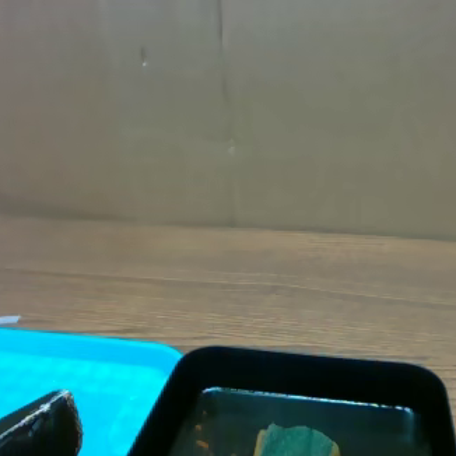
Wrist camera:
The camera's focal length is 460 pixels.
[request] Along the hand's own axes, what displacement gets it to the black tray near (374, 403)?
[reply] 5.8 cm right, 17.2 cm down, 18.8 cm forward
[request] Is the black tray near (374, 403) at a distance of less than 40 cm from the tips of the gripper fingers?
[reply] yes
